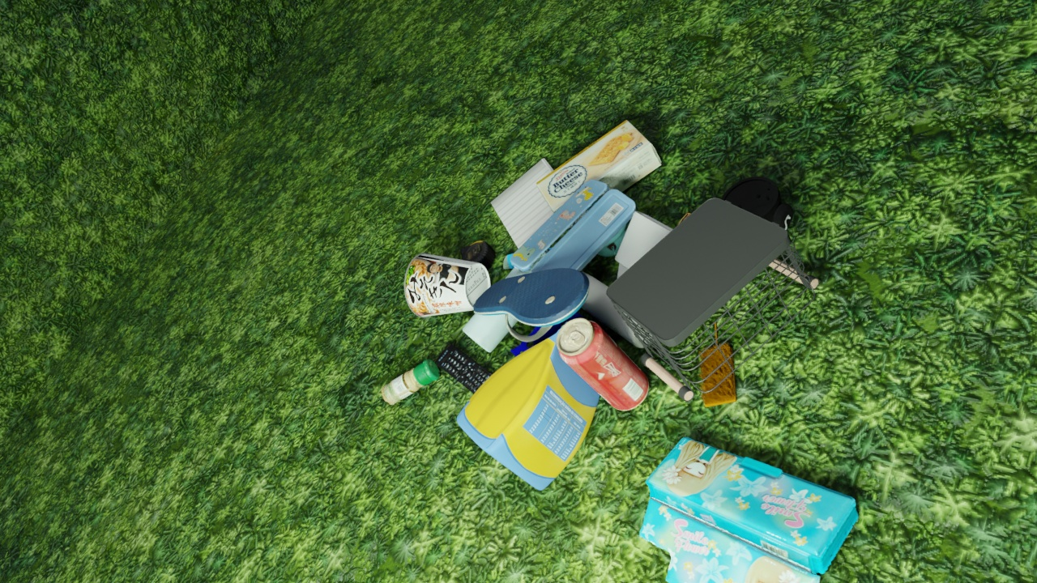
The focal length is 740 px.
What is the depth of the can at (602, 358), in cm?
102.6
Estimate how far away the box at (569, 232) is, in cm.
123.1
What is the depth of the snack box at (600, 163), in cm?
134.4
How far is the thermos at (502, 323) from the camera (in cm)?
129.0
